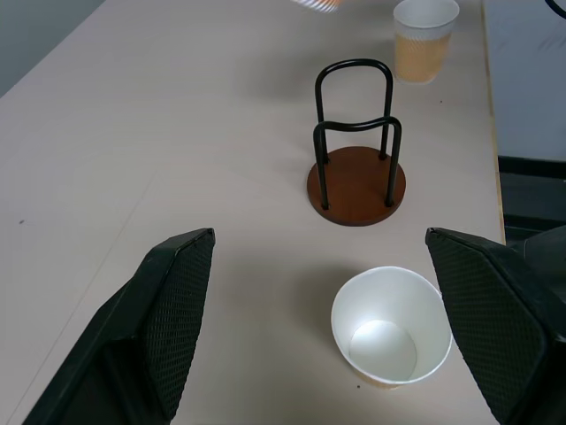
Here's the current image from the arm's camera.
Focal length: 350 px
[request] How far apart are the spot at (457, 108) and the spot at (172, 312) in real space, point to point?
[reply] 44.1 centimeters.
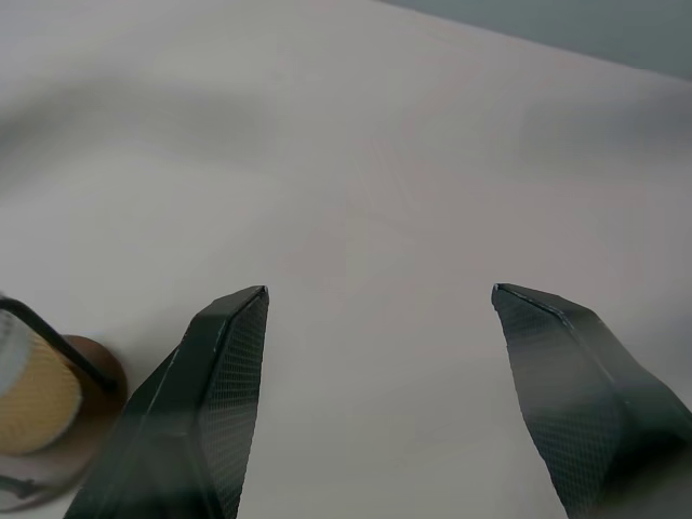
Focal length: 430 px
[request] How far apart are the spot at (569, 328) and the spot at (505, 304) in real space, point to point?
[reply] 2.5 centimeters.
